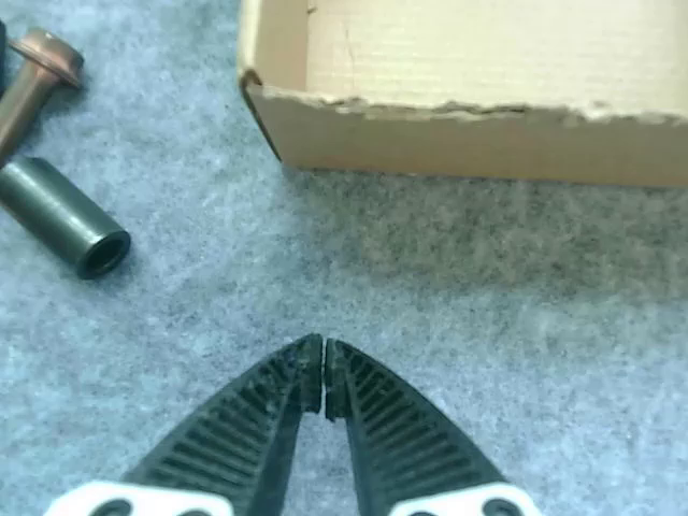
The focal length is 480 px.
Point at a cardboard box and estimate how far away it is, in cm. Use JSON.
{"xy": [567, 90], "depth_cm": 14.6}
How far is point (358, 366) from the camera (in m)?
0.117
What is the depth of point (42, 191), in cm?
13.0
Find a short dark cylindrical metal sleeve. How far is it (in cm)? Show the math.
Location: (46, 203)
Opposite edges: (39, 239), (81, 192)
Span in pixels = √((81 - 39)² + (239 - 192)²) = 63 px
Real span ≈ 1.6 cm
Distance = focal length · real span / span in pixels = 480 · 1.6 / 63 = 12.2 cm
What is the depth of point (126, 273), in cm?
14.0
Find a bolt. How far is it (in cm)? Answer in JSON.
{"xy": [54, 63], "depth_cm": 13.8}
